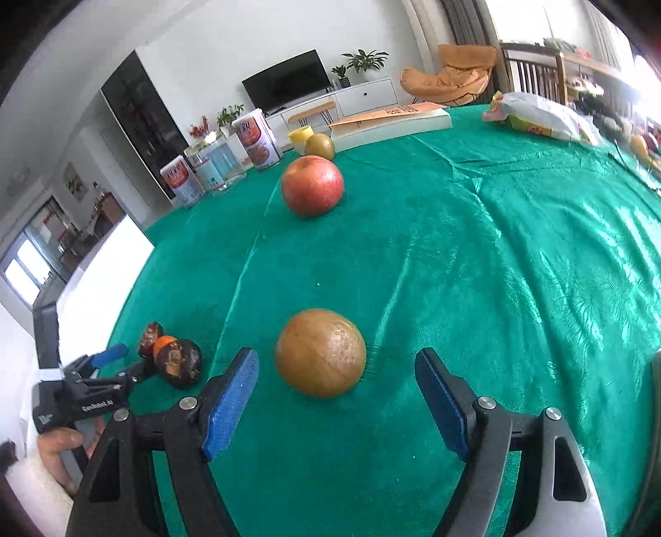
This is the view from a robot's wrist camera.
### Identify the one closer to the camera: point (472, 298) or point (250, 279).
Point (472, 298), by the look of it.

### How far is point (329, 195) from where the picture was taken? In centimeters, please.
24cm, roughly.

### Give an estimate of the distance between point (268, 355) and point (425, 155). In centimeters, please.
Best guess: 29cm.

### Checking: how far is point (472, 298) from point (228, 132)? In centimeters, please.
Close to 319cm.

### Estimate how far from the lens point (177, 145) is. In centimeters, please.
It's 239cm away.

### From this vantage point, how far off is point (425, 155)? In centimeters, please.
I'd say 28cm.

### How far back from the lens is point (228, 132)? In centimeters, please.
Around 241cm.

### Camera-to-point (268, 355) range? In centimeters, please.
The camera is 17cm from point (268, 355).

